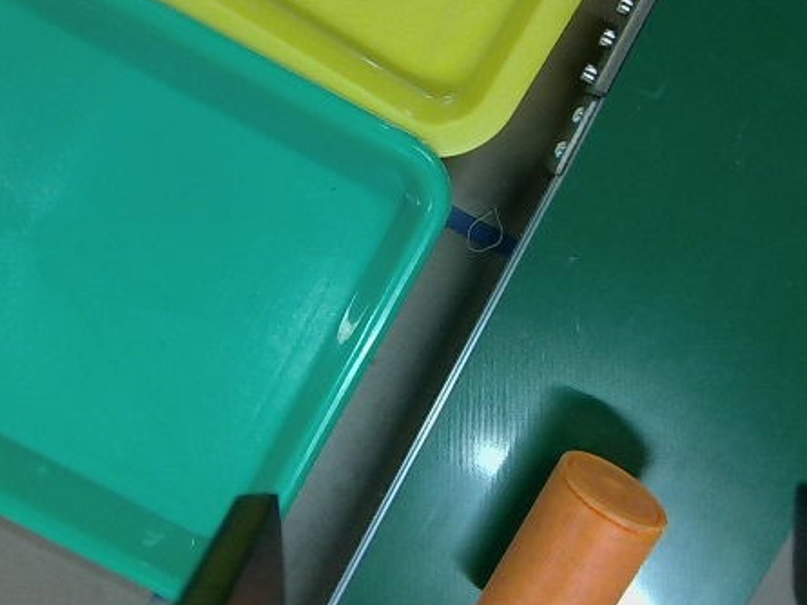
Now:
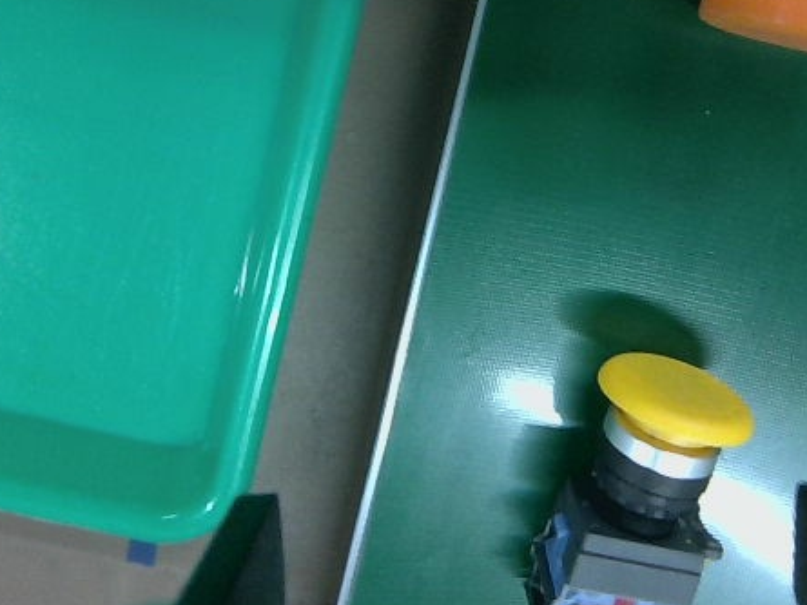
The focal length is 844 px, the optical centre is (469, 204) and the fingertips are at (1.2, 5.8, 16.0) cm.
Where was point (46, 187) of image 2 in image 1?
[168, 352]
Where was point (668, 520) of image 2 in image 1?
out of view
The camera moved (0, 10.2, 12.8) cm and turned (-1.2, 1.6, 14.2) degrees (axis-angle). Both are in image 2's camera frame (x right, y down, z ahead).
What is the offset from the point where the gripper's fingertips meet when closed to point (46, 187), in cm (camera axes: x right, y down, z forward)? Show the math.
Match in image 1: (168, 352)
Lens distortion: small
Corrected for the turn = (168, 352) rotated by (1.2, -1.6, -14.2) degrees = (187, 408)
Shift in y = 408 - 187 = 221 px
Pixels from centre = 408 - 204 = 204 px
Depth = (focal length × move down - pixels from centre × move ahead) / shift = (844 × 10.2 - 204 × 12.8) / 221 = (8608.8 - 2611.2) / 221 = 5997.6 / 221 = 27.1 cm
Right of the camera = (x - centre x) × depth / focal length = (46 - 469) × 27.1 / 844 = -13.6 cm
Down from the camera = (y - centre y) × depth / focal length = (187 - 204) × 27.1 / 844 = -0.5 cm
Offset = (right, down, depth) - fingertips = (-13.6, -0.5, 27.1) - (1.2, 5.8, 16.0) = (-14.8, -6.3, 11.1) cm
Is that point where the fingertips would close? no
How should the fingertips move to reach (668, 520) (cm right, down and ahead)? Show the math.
Match in image 1: out of view, so can't triangulate
Depth ≈ 20.9 cm
Right of the camera = (x - centre x) × depth / focal length = (668 - 469) × 20.9 / 844 = 4.9 cm
Down from the camera = (y - centre y) × depth / focal length = (520 - 204) × 20.9 / 844 = 7.8 cm
Offset = (right, down, depth) - fingertips = (4.9, 7.8, 20.9) - (1.2, 5.8, 16.0) = (3.7, 2.0, 4.9) cm
Is that point where the fingertips would close? no
